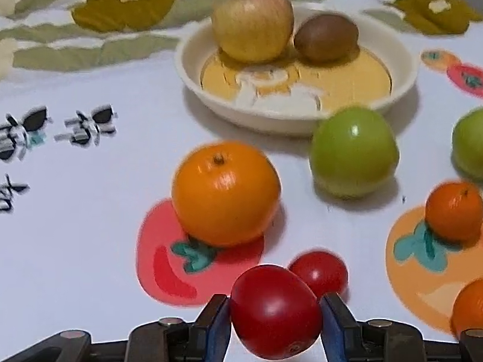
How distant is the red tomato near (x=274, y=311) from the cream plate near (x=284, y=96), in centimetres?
24.6cm
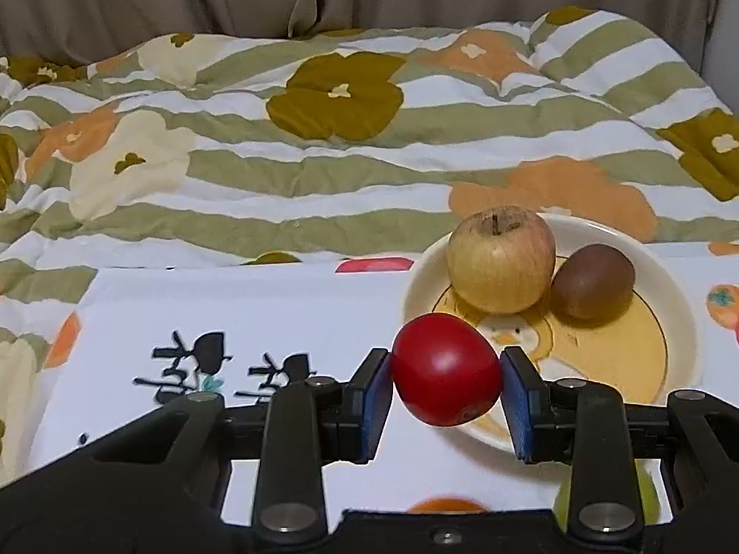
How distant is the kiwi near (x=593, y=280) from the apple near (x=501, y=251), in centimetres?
6.9cm
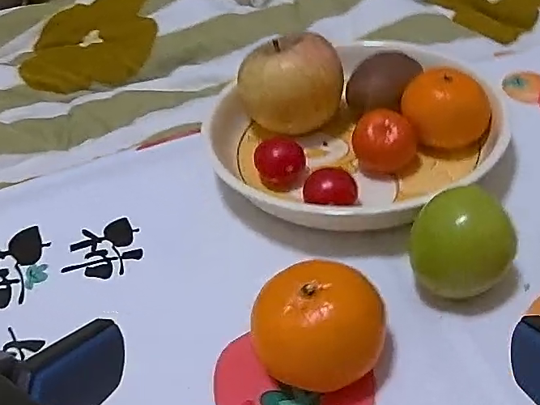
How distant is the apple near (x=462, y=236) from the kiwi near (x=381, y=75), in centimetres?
16.6cm
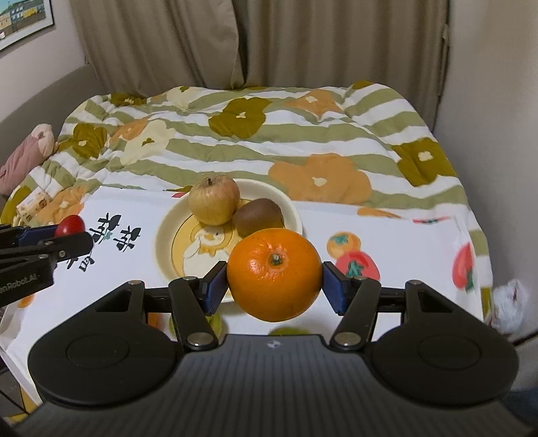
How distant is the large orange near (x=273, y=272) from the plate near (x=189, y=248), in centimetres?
24.6cm
